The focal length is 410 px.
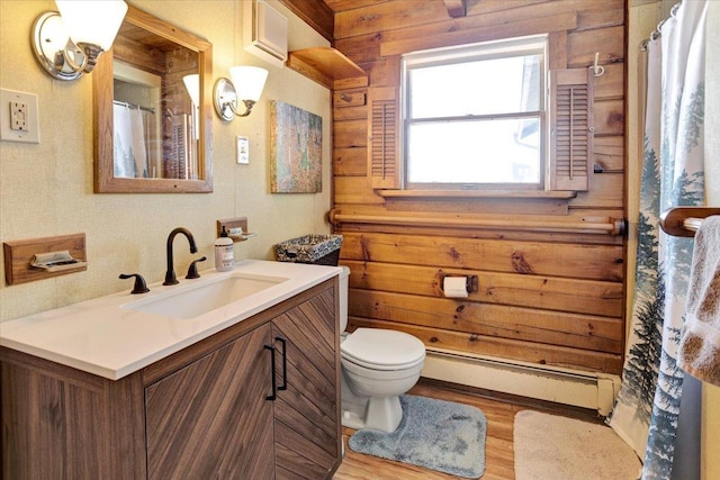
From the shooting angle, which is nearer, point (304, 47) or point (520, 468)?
point (520, 468)

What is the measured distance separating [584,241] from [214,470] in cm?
203

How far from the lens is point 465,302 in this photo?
243 centimetres

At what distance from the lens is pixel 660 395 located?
143 centimetres

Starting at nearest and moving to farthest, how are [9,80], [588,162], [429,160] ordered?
[9,80]
[588,162]
[429,160]

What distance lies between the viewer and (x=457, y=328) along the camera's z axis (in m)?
2.46

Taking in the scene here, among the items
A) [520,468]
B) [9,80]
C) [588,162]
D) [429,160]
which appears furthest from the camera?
[429,160]

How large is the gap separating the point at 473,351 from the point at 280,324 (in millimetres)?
1532

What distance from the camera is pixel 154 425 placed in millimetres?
848

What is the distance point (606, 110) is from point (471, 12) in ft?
2.99

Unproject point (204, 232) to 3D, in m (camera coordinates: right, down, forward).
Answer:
(-0.63, -0.03, 1.66)

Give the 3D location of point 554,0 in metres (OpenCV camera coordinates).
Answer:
(1.02, -1.26, 2.14)

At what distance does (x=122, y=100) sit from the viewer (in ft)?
4.31

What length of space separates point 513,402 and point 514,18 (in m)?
2.13

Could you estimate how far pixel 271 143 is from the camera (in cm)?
203

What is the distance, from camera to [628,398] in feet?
6.50

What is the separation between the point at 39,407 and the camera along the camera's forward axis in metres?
0.90

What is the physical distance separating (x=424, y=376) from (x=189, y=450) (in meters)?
1.83

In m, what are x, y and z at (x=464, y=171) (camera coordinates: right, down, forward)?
(0.62, -0.41, 2.43)

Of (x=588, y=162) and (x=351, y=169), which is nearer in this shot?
(x=588, y=162)

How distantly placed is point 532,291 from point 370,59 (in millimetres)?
1713

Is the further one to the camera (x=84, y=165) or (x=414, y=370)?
(x=414, y=370)

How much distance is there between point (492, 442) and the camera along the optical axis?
1.96 metres
